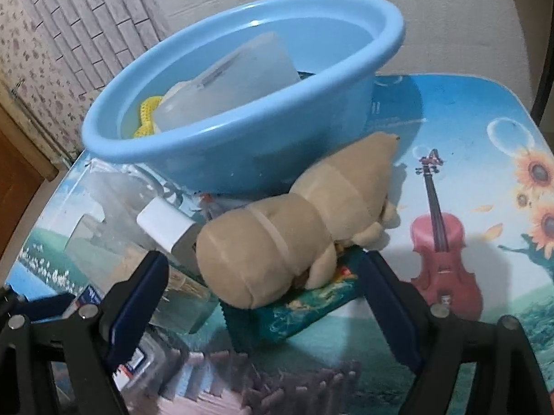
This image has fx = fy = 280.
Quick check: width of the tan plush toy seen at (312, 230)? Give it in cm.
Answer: Approximately 4.3 cm
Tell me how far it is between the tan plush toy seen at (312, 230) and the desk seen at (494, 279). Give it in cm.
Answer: Approximately 11.3 cm
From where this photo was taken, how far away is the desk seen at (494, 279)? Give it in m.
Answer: Approximately 0.108 m
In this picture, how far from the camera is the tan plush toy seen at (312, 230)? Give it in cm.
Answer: Approximately 11.9 cm
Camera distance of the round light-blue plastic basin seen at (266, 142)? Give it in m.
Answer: Approximately 0.137 m
